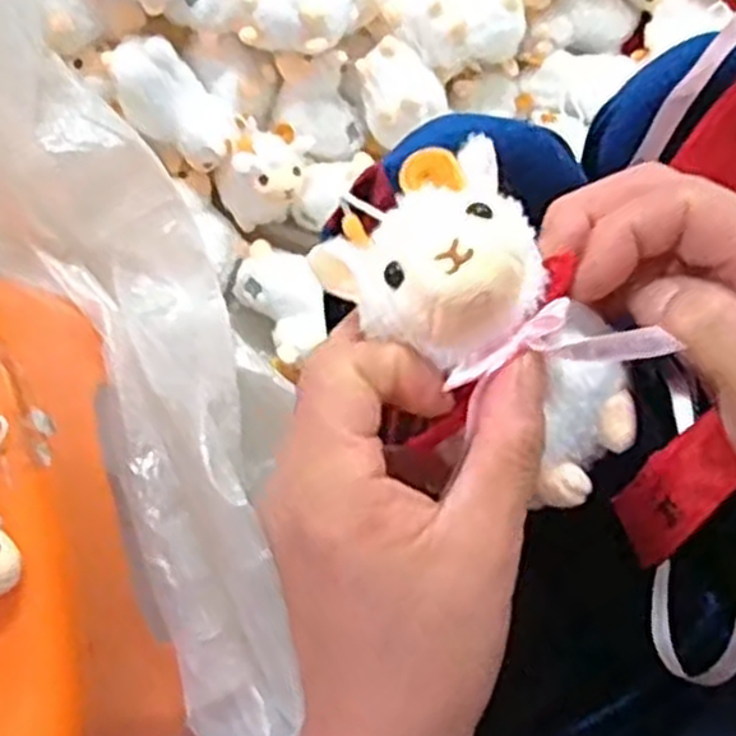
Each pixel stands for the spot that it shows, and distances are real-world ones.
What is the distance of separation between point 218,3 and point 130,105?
4.25 inches

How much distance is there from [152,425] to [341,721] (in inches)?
17.61

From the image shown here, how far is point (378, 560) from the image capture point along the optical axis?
10.38 inches

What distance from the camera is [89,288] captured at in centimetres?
71.2

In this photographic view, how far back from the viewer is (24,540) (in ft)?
1.638

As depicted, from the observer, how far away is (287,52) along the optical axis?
0.778m

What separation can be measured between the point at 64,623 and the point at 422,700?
29.8 cm

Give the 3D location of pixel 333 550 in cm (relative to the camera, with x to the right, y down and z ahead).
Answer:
(-1.0, 5.0, 26.2)

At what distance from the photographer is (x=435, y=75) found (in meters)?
0.788

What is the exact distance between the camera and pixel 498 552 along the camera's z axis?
0.891 ft

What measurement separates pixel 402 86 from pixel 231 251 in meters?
0.202

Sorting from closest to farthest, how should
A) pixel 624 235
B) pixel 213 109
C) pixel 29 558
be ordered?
pixel 624 235 < pixel 29 558 < pixel 213 109

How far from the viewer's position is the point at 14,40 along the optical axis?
64.4 cm

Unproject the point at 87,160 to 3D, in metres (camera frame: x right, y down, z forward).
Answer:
(-0.203, -0.150, 0.684)

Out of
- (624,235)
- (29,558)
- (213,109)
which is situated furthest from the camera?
(213,109)

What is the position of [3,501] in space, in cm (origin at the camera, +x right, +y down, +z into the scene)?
(-19.2, 7.0, 50.0)

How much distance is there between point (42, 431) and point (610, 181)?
0.355 m

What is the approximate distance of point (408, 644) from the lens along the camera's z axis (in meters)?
0.265

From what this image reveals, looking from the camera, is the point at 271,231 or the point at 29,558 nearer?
the point at 29,558

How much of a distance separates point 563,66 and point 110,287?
438mm

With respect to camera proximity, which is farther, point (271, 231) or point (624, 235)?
point (271, 231)

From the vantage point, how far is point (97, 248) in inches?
28.76
